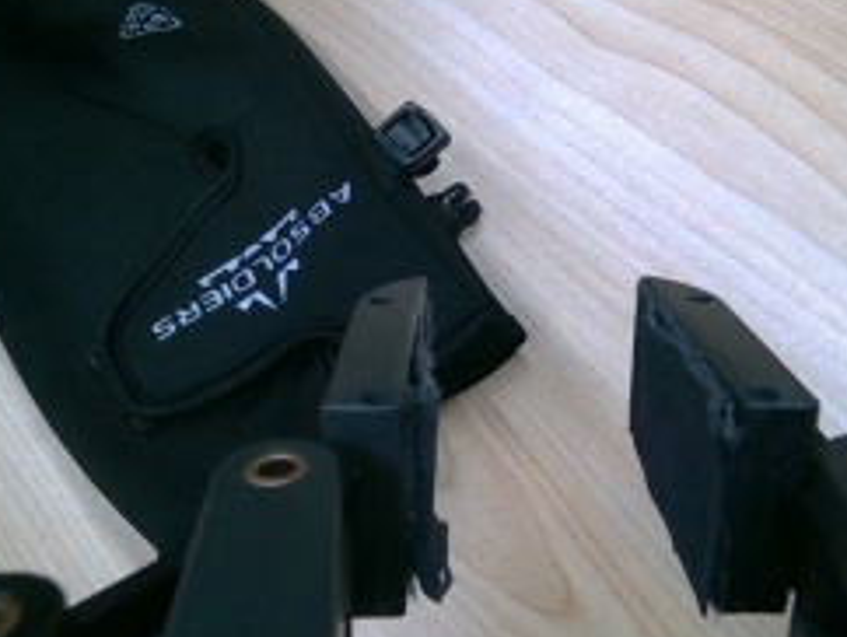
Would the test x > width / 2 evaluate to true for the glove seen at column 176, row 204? no
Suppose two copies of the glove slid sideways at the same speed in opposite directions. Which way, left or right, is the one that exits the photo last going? right
